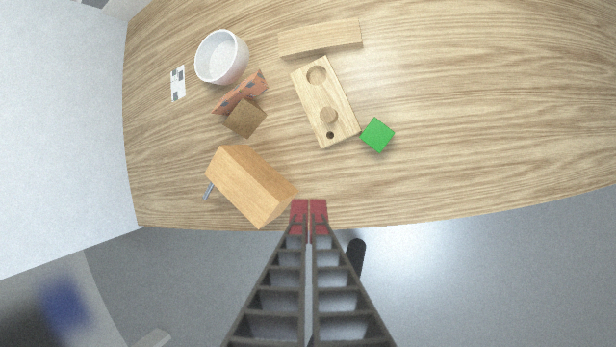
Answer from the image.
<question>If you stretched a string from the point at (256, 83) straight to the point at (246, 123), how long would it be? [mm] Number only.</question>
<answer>83</answer>
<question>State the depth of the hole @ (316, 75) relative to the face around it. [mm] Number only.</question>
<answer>18</answer>
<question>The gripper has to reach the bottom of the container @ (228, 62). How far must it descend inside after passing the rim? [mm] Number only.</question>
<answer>43</answer>
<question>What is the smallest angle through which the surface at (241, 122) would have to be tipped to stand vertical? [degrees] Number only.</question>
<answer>43</answer>
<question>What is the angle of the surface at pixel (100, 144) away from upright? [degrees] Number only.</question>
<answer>0</answer>
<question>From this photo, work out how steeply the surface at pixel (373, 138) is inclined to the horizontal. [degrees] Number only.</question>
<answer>0</answer>
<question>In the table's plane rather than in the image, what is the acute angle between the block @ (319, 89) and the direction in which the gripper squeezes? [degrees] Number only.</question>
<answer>66</answer>
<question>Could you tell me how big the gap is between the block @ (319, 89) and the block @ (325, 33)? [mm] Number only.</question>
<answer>13</answer>
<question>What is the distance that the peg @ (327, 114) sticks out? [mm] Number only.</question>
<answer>23</answer>
